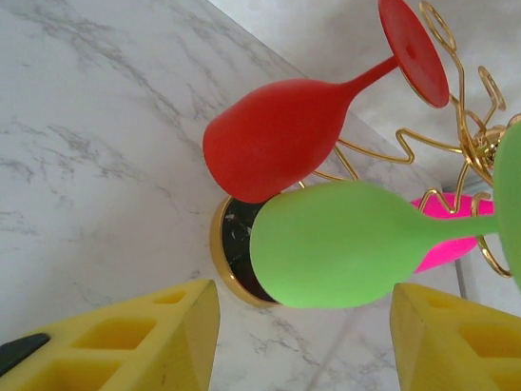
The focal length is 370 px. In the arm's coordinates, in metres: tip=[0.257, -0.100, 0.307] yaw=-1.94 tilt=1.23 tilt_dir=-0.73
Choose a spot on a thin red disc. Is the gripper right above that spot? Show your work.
Thin red disc: at (419, 62)
Going straight down, the gripper lands at: (27, 374)
Error right in the picture ≈ 0.086 m
Error up in the picture ≈ 0.159 m
Picture right, in the arm's axes = (cos(yaw), sin(yaw)) = (cos(-1.94), sin(-1.94)) = (-0.361, -0.933)
Picture up, in the arm's axes = (-sin(yaw), cos(yaw)) = (0.933, -0.361)
Move = error right × picture right + error up × picture up = 0.086 × (-0.361, -0.933) + 0.159 × (0.933, -0.361) = (0.117, -0.138) m
New position = tip + move = (0.257, -0.100) + (0.117, -0.138) = (0.374, -0.238) m
Distance to move = √(0.117² + (-0.138)²) = 0.181 m
Lined up (within 0.02 m)? 0.181 ≥ 0.02, so no
